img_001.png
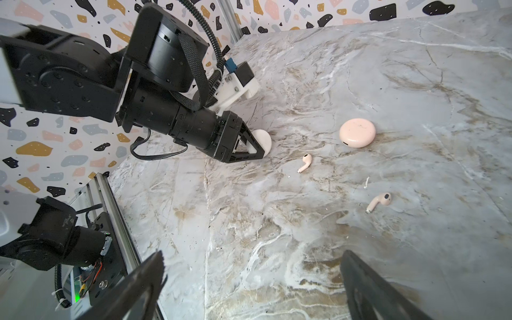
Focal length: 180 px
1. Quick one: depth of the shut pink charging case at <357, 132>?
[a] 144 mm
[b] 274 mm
b
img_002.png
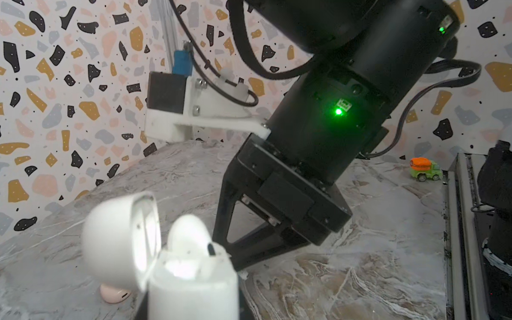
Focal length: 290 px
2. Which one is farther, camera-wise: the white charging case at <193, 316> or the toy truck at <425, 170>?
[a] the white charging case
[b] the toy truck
b
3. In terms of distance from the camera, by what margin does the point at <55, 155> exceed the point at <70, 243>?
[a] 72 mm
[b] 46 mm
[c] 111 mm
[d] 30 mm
c
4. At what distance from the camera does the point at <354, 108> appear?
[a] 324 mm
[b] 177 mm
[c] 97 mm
b
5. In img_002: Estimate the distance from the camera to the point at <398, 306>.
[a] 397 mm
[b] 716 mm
a
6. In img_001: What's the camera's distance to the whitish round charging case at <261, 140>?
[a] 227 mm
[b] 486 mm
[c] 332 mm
c
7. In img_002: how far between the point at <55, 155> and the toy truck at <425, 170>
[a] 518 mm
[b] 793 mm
b
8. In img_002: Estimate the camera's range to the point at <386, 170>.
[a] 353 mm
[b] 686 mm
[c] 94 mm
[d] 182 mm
b
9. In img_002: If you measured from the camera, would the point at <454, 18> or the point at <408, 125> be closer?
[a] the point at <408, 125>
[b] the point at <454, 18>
b
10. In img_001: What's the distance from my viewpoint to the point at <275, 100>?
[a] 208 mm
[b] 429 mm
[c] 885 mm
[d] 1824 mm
b
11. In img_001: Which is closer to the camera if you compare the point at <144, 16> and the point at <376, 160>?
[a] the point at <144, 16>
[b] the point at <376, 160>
a
